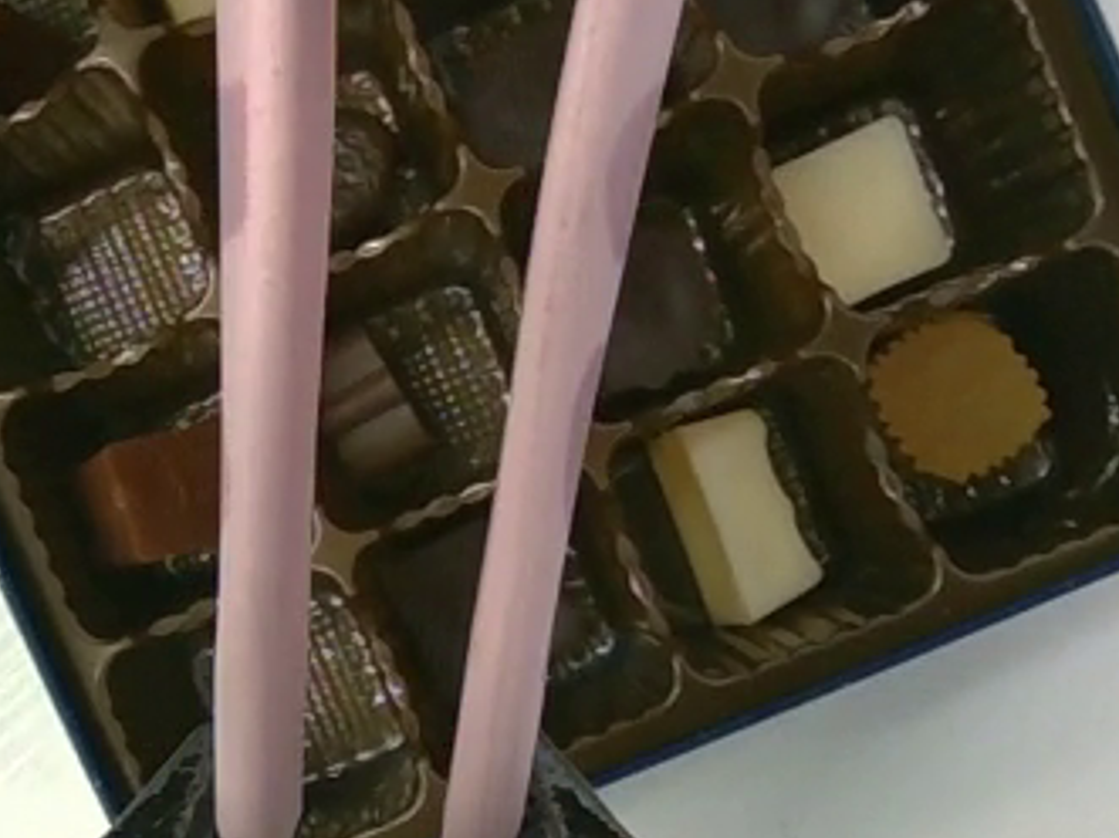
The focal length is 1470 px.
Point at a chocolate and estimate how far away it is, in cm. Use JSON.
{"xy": [147, 481], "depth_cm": 24.1}
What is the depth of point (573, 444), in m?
0.10
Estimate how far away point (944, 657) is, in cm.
27.4
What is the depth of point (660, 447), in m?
0.25
